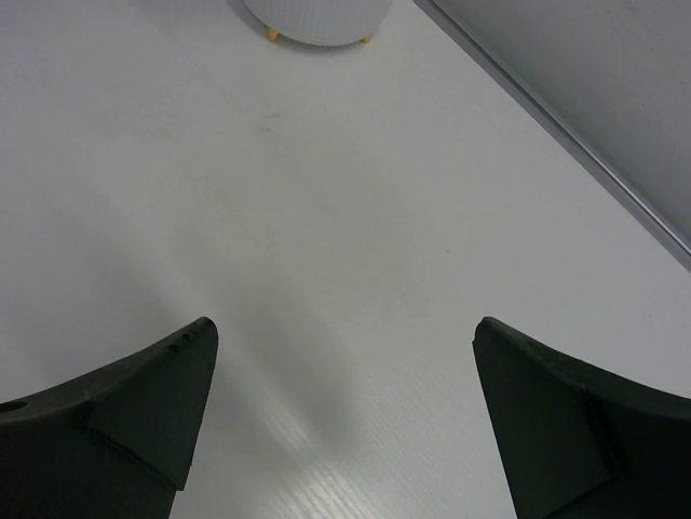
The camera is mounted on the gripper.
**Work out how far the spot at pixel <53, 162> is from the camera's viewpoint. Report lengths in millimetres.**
292 mm

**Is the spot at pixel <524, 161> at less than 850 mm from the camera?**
yep

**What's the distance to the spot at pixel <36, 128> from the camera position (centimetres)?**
29.8 cm

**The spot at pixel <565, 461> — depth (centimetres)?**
8.7 cm

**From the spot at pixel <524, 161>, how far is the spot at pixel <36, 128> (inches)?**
15.7 in

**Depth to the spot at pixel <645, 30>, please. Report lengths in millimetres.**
376 mm

